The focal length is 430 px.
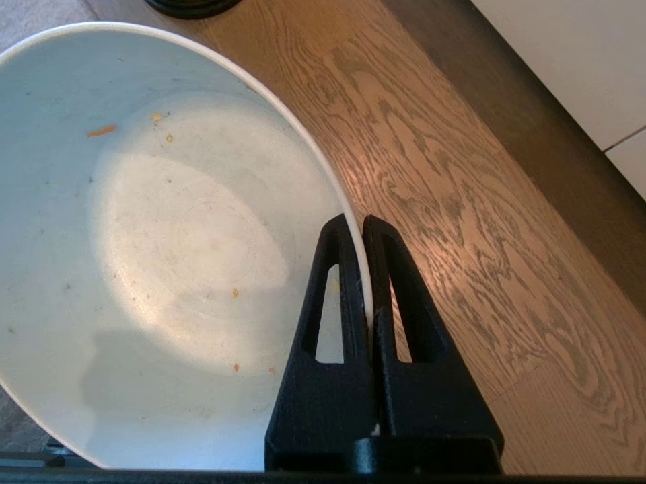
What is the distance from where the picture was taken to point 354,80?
0.73 m

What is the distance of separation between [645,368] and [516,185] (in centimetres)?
34.1

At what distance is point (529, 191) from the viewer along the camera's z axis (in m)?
0.69

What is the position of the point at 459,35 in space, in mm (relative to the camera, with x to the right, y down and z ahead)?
(234, -354, 738)

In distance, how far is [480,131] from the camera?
709mm

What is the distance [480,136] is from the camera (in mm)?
708

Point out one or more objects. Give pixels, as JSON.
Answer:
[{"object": "dish", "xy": [114, 256]}]

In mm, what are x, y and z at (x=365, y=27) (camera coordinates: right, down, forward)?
(74, -372, 744)

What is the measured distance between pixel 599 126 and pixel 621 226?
0.21m

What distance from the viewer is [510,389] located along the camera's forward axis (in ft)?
2.12

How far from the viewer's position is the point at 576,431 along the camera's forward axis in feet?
2.09

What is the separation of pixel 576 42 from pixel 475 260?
321 mm

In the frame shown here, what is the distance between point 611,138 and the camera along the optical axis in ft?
1.83

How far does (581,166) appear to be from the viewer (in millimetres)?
699

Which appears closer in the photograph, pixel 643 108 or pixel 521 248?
pixel 643 108

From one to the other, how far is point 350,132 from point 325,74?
4.39 inches

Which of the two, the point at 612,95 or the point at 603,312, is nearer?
the point at 612,95

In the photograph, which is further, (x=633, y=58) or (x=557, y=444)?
(x=557, y=444)
